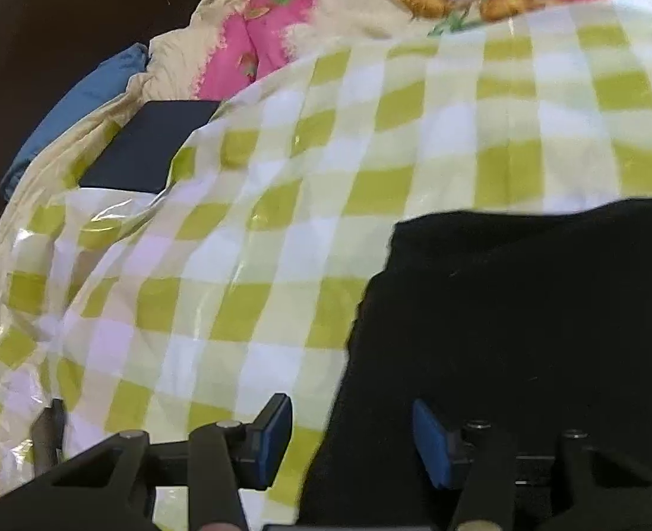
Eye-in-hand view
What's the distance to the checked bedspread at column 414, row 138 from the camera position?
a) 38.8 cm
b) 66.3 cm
a)
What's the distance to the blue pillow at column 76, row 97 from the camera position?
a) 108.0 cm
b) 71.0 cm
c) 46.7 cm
b)
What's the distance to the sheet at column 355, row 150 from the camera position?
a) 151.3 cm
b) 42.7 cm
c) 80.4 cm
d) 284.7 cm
b)
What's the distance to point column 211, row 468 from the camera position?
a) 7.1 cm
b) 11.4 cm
a)
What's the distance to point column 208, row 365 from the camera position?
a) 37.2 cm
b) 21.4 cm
a)
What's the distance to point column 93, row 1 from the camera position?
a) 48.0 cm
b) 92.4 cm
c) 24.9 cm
b)
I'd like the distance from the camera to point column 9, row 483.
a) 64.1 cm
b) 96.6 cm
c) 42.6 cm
c)
